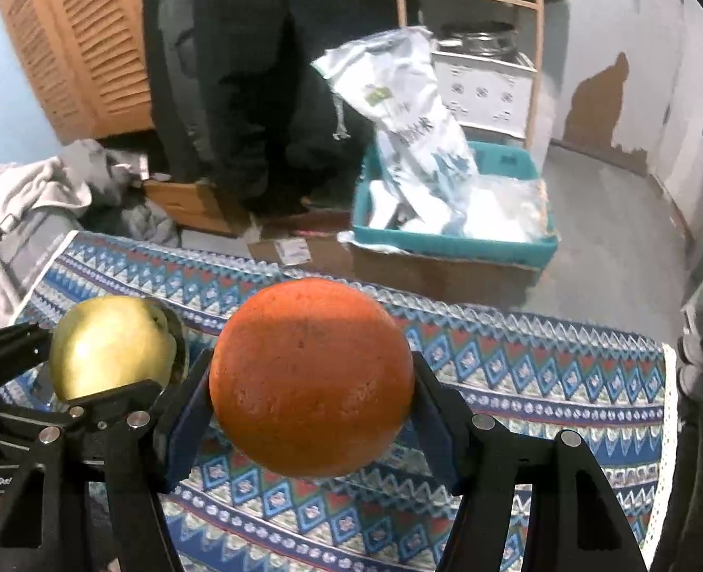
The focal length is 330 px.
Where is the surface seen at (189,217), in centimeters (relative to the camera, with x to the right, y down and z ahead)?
(-52.4, -22.5, 95.3)

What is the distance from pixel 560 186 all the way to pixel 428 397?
1.366 metres

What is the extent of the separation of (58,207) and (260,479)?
0.714 metres

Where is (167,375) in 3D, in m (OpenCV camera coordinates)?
(-0.093, 0.047, 0.143)

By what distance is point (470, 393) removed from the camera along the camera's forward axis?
33.3cm

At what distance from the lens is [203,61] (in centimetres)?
40.6

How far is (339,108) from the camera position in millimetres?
451

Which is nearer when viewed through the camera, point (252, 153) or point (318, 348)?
point (318, 348)

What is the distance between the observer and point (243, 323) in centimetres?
9.2

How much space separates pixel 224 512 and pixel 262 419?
27.3cm

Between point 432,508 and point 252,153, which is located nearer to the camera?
point 432,508

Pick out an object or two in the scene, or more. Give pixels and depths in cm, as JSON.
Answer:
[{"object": "pear", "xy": [114, 347], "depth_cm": 12.3}]

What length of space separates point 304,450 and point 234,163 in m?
0.587

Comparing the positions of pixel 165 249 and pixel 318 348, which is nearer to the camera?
pixel 318 348

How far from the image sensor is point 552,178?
1.112 m

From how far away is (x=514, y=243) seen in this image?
1.505 ft

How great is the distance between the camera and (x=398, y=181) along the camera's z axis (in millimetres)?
531

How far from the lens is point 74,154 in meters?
0.627
